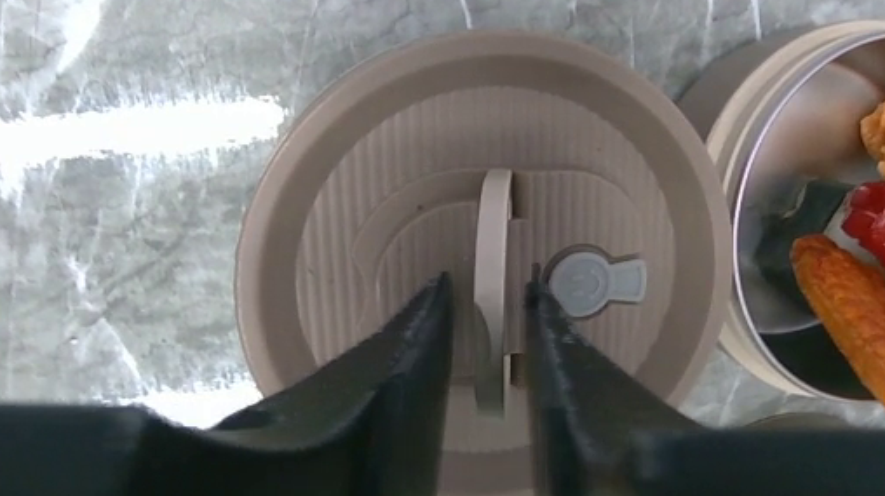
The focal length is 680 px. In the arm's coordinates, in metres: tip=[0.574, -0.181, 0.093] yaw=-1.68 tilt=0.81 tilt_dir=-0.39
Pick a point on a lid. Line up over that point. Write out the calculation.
Lid: at (479, 157)
Spot straight below the gripper: (487, 295)
Offset right in the picture ≈ 0.000 m
Offset up in the picture ≈ 0.029 m
Picture right, in the arm's axes = (cos(yaw), sin(yaw)) = (cos(-1.68), sin(-1.68)) = (-0.109, -0.994)
Picture up, in the arm's axes = (-sin(yaw), cos(yaw)) = (0.994, -0.109)
Move = offset right * picture right + offset up * picture up = 0.000 * (-0.109, -0.994) + 0.029 * (0.994, -0.109) = (0.029, -0.003) m
New position = tip + move = (0.574, -0.181) + (0.029, -0.003) = (0.603, -0.184) m
Length of the move = sqrt(0.029^2 + (-0.003)^2) = 0.029 m
Lined up to begin with (within 0.02 m)? 0.029 >= 0.02, so no
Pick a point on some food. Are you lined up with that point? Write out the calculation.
Food: at (856, 305)
Spot straight below the gripper: (487, 295)
Offset right in the picture ≈ 0.112 m
Offset up in the picture ≈ -0.013 m
Picture right, in the arm's axes = (cos(yaw), sin(yaw)) = (cos(-1.68), sin(-1.68)) = (-0.109, -0.994)
Picture up, in the arm's axes = (-sin(yaw), cos(yaw)) = (0.994, -0.109)
Move = offset right * picture right + offset up * picture up = 0.112 * (-0.109, -0.994) + (-0.013) * (0.994, -0.109) = (-0.025, -0.110) m
New position = tip + move = (0.574, -0.181) + (-0.025, -0.110) = (0.549, -0.291) m
Length of the move = sqrt((-0.025)^2 + (-0.110)^2) = 0.113 m
Lined up (within 0.02 m)? 0.113 >= 0.02, so no
